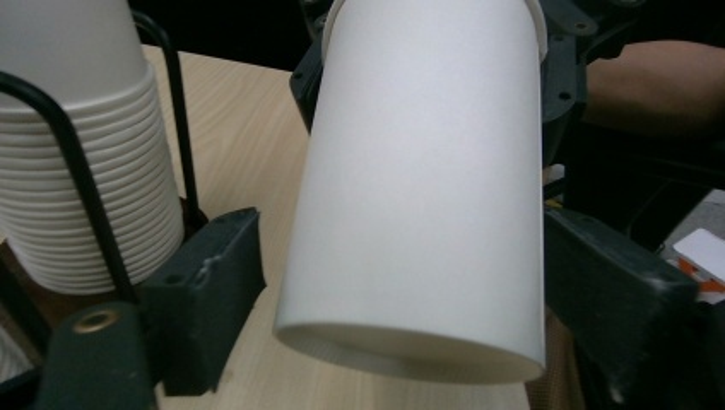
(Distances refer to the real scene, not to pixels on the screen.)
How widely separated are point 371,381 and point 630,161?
0.328 meters

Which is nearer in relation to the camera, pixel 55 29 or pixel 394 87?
pixel 394 87

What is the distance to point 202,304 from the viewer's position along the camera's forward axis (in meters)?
0.067

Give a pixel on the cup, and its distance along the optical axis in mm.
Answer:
(423, 187), 68 mm

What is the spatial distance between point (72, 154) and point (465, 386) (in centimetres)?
19.8

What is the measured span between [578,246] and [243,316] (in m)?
0.075

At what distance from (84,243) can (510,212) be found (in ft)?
0.585

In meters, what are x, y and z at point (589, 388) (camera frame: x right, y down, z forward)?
(0.164, 0.133, 0.268)

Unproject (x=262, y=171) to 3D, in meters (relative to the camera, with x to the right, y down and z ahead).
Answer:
(-0.083, -0.028, 0.306)

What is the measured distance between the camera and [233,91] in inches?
16.31

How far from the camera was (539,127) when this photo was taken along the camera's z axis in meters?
0.089

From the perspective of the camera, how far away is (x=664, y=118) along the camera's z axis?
32.3 cm

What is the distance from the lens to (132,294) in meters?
0.177

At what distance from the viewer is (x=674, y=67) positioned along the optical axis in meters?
0.306

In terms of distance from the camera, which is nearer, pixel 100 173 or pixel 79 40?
pixel 79 40

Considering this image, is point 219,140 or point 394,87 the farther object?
point 219,140

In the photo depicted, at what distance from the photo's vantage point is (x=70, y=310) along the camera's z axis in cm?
17.6

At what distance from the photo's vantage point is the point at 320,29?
0.495 ft
